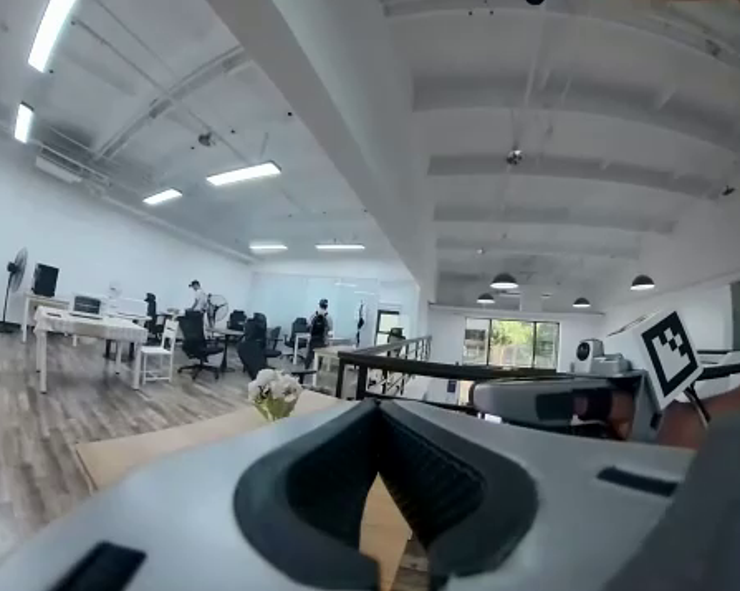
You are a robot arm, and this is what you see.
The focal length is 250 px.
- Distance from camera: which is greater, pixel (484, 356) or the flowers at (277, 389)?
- pixel (484, 356)
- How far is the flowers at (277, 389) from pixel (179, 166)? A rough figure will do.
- about 17 feet
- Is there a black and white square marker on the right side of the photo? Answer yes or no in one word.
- yes
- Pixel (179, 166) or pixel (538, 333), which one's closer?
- pixel (179, 166)
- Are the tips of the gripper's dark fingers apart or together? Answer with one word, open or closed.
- closed
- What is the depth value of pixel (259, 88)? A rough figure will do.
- about 7 feet
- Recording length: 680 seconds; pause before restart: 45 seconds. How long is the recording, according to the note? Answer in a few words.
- 680 seconds
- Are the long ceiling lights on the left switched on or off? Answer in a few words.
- switched on
